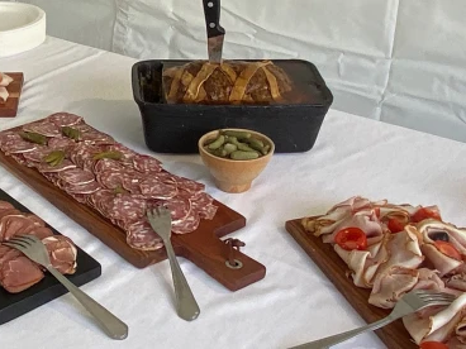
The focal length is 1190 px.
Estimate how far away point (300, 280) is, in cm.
153.1
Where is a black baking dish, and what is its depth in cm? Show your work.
Position in the image: (209, 118)
Edge pixels: (138, 108), (326, 110)
Span in pixels = sqrt((326 - 138)**2 + (110 - 108)**2) = 188 px
True span ~ 28.5 cm
Distance from the camera = focal length * true span / span in pixels = 1190 * 28.5 / 188 = 180.4 cm
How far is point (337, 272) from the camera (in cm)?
151.5
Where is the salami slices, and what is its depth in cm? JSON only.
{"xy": [107, 176], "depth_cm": 170.2}
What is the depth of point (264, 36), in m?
2.787
